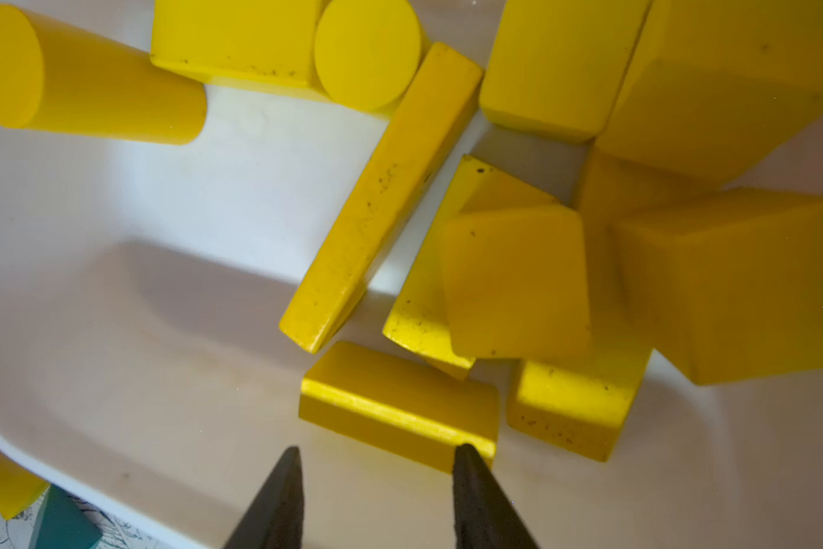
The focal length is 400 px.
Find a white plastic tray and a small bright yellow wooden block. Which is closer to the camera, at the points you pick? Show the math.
White plastic tray: at (109, 263), depth ≈ 17.3 cm
Small bright yellow wooden block: at (373, 396), depth ≈ 12.1 cm
Comparison: 12.1 < 17.3
Closer: small bright yellow wooden block
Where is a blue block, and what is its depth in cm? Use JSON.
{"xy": [65, 537], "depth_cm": 20.8}
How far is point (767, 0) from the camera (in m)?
0.07
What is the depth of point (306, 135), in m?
0.15
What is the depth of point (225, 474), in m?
0.12
